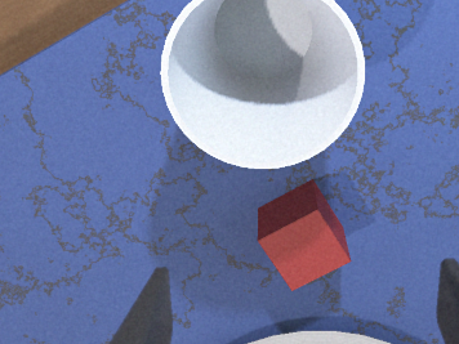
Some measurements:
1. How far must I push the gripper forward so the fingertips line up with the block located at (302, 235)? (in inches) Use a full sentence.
The approach-axis offset between the TCP and the block located at (302, 235) is 7.7 inches.
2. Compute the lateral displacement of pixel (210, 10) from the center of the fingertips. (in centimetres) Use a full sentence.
In the left-right direction, pixel (210, 10) is displaced from the claw by 3.3 centimetres to the left.
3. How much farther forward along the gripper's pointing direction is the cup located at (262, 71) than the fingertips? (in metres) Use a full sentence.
Looking down the gripper's axis, the fingertips are behind the cup located at (262, 71) by 0.235 metres.
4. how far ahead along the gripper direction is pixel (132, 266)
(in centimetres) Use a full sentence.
Counting only the direction the gripper points, pixel (132, 266) is ahead of the jaw tips by 23.8 centimetres.
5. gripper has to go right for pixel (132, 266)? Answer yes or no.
No
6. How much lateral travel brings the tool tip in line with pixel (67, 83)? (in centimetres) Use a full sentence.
The left/right gap between the gripper fingers and pixel (67, 83) measures 12.1 centimetres to the left.
